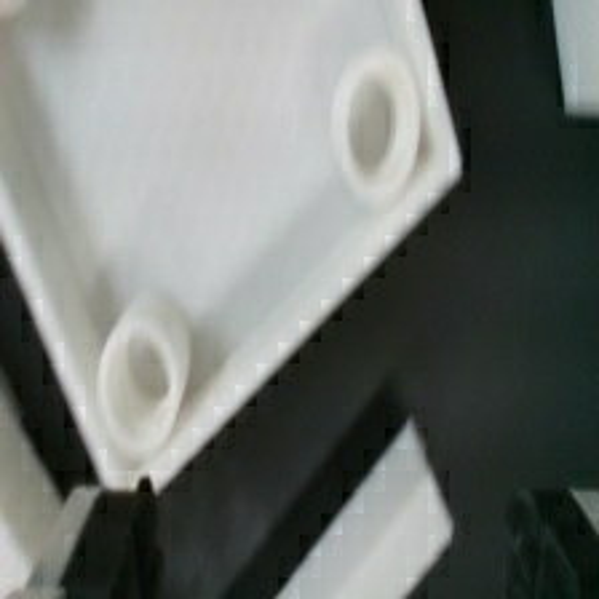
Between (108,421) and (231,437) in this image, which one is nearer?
(108,421)

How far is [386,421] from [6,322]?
182mm

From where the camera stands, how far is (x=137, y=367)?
0.196 m

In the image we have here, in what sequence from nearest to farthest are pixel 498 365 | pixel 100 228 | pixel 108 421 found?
pixel 108 421 < pixel 100 228 < pixel 498 365

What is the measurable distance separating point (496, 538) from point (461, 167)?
4.58 inches

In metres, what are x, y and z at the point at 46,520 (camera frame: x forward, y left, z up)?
(0.185, 0.112, -0.055)

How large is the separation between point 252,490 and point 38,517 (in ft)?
0.310

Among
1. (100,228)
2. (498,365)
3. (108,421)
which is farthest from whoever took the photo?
(498,365)

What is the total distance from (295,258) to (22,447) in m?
0.130

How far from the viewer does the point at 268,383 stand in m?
0.208

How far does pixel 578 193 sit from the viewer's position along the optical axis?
0.678 ft

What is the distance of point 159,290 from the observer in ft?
0.653

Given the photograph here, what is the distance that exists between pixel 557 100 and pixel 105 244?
0.215 metres

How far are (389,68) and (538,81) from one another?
8.1cm

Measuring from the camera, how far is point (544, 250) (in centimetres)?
21.0

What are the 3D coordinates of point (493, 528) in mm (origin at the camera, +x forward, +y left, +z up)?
(230, -103, -71)

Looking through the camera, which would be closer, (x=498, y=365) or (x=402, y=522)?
(x=402, y=522)

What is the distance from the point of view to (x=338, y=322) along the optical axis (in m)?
0.207

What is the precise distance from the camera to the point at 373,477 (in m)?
0.207

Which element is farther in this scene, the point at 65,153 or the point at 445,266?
the point at 445,266

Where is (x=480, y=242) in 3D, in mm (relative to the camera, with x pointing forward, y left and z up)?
(208, -86, 15)

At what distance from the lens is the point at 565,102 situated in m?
0.201

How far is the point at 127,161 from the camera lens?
190mm
